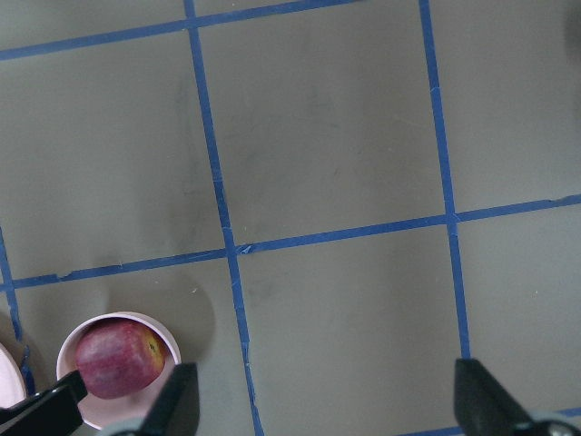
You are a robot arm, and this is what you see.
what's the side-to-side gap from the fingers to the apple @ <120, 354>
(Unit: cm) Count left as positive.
17.5

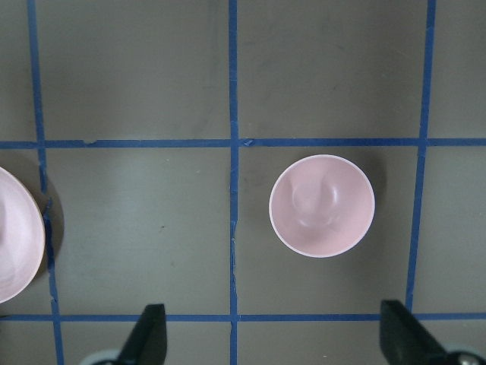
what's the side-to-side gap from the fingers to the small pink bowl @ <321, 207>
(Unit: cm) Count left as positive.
-8.3

